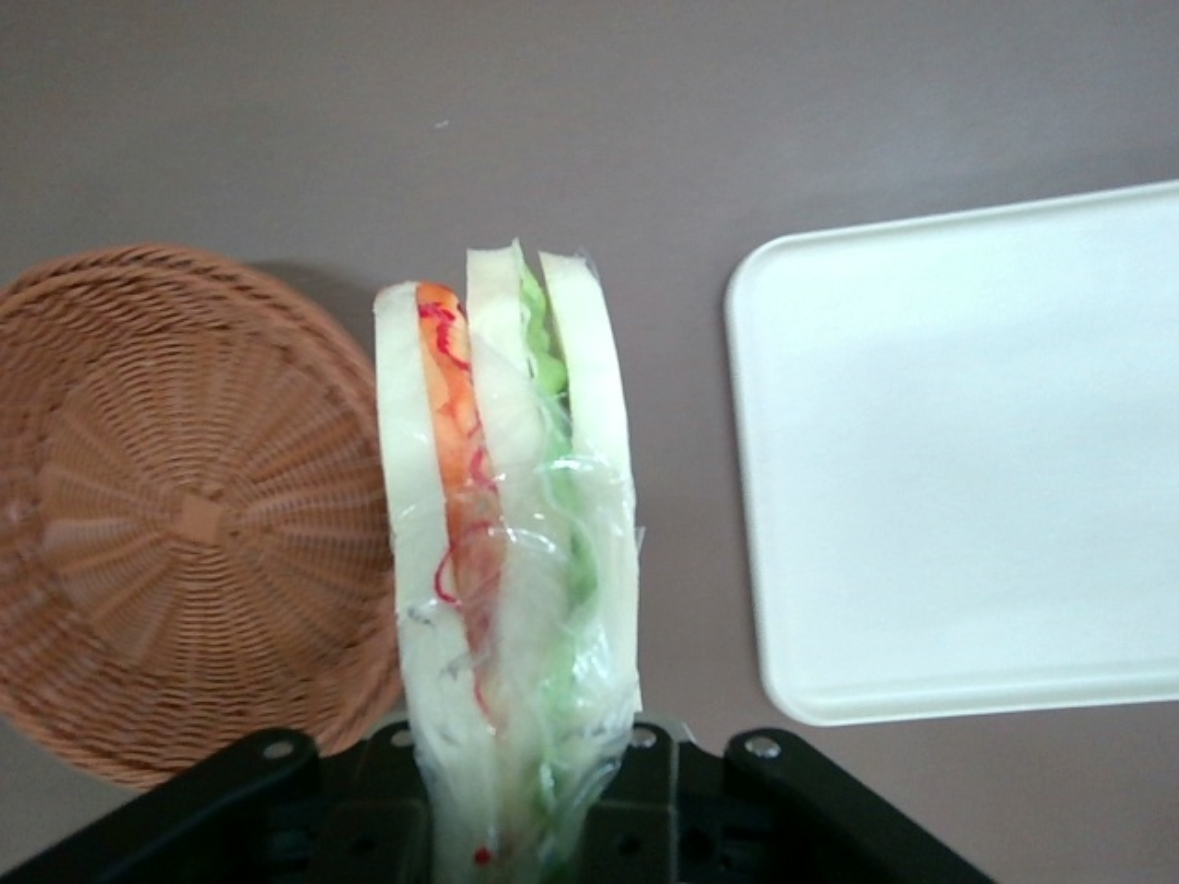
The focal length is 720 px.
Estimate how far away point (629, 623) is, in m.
0.110
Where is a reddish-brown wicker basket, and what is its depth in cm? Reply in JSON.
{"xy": [175, 518], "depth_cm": 40.4}
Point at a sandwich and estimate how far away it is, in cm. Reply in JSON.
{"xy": [507, 555], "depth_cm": 10.9}
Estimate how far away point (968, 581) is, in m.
0.383
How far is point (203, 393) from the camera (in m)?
0.391
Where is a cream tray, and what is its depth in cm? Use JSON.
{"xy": [968, 452], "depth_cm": 37.4}
